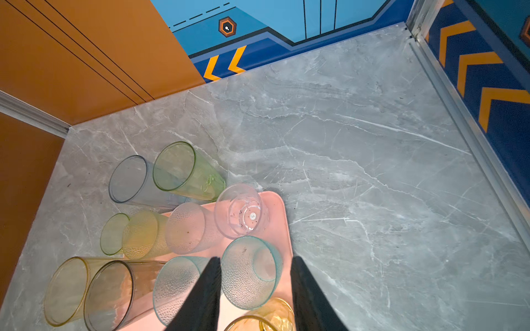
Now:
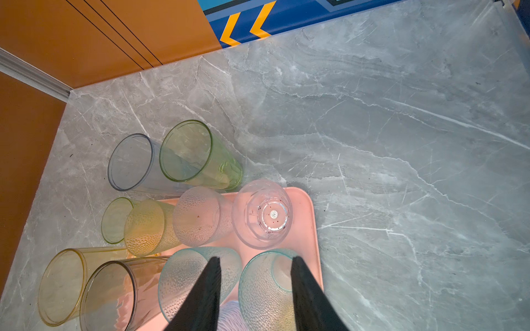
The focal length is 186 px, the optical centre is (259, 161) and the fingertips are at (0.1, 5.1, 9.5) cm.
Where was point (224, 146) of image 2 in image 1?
[208, 163]
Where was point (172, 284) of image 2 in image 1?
[165, 291]
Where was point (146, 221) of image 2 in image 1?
[141, 232]
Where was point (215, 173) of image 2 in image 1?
[201, 185]
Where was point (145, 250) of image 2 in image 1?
[140, 256]
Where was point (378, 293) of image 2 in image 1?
[341, 272]
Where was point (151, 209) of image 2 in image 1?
[146, 220]
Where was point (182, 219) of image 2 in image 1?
[174, 234]
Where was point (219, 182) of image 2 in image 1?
[204, 192]
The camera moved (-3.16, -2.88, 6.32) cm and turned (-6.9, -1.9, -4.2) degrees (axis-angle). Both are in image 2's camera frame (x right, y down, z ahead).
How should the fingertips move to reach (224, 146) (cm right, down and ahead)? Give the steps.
Match in image 1: (208, 163)
Lens distortion: small, but non-square pixels can throw off triangulation
Estimated depth ≈ 28.0 cm
Right of the camera ≈ -5.3 cm
Down from the camera ≈ -2.1 cm
Offset = (right, down, depth) − fingertips = (-5.3, -2.1, 28.0) − (0.1, 5.1, 9.5) = (-5.4, -7.2, 18.5) cm
Would the fingertips close on that exact spot? no
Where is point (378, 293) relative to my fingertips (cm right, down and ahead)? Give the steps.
Match in image 1: (341, 272)
Lens distortion: small
Corrected for the turn = (341, 272) rotated by (6.9, 1.9, 4.2) degrees = (336, 250)
Shift in y = 250 − 293 = -43 px
Pixels from centre = 250 − 161 = 89 px
Depth = (focal length × move down − pixels from centre × move ahead) / shift = (186 × (-2.88) − 89 × 6.32) / (-43) = (-535.68 − 562.48) / (-43) = -1098.16 / (-43) = 25.5 cm
Right of the camera ≈ 16.4 cm
Down from the camera ≈ 16.9 cm
Offset = (right, down, depth) − fingertips = (16.4, 16.9, 25.5) − (0.1, 5.1, 9.5) = (16.3, 11.8, 16.0) cm
Would the fingertips close on that exact spot? no
